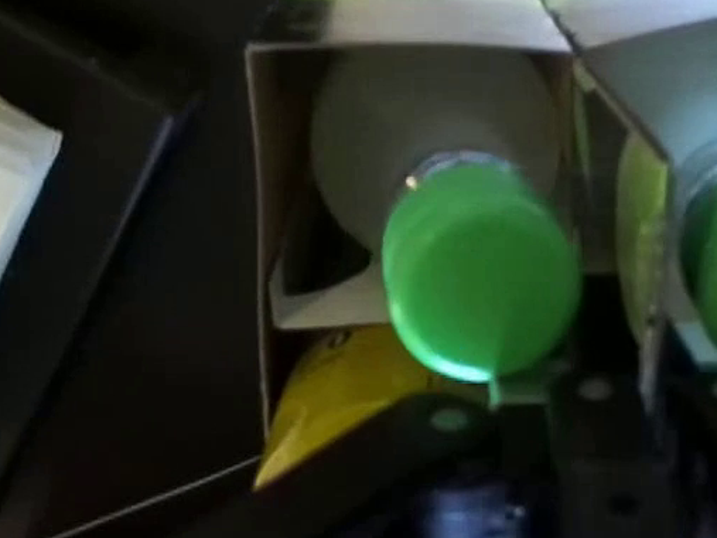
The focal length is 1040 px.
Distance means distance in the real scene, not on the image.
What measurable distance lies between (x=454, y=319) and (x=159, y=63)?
25.0 cm

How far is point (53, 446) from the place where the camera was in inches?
17.32

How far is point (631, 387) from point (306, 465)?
0.043 metres

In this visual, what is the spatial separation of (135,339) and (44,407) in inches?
1.71

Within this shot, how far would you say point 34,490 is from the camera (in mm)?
448

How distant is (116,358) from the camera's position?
42.2cm

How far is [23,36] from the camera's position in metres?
0.328

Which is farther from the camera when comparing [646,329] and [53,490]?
[53,490]

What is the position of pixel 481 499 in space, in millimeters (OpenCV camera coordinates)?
(14, 27, 120)

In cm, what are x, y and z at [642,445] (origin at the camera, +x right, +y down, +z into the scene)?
(3.2, 2.0, 11.5)

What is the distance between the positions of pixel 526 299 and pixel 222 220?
27.1 centimetres

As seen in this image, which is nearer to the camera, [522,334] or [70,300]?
[522,334]

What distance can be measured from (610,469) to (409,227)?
0.046m

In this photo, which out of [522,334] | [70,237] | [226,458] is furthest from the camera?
[226,458]

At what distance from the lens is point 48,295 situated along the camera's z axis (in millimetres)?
369

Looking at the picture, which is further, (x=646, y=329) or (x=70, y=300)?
(x=70, y=300)

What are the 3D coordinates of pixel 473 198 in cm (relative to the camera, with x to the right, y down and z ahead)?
(1.5, -0.9, 13.4)

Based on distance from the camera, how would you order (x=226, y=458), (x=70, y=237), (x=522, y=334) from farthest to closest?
(x=226, y=458)
(x=70, y=237)
(x=522, y=334)

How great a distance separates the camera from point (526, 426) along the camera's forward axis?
12.7cm

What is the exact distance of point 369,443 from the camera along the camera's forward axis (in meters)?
0.117

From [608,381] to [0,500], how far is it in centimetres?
37.2

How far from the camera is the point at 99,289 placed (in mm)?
376

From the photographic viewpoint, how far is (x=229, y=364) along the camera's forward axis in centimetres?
41.9
